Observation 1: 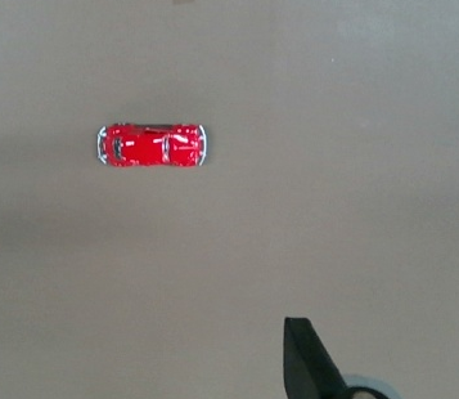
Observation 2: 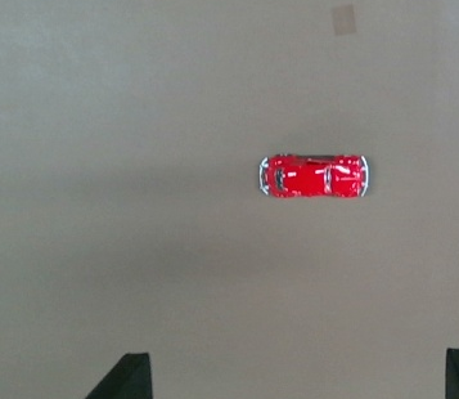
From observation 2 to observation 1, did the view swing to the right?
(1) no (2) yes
2
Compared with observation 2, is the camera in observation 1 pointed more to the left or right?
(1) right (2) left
1
